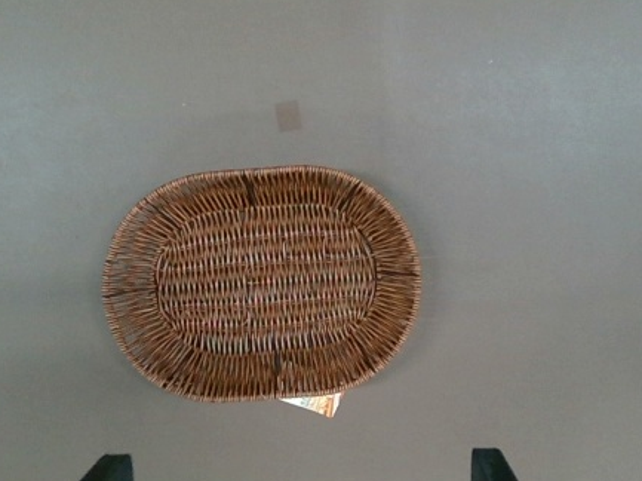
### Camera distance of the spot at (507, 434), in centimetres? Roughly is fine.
61 centimetres

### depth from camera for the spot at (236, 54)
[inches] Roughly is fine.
22 inches

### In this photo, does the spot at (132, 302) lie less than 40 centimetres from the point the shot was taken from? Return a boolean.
false

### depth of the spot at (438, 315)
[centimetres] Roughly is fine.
59 centimetres

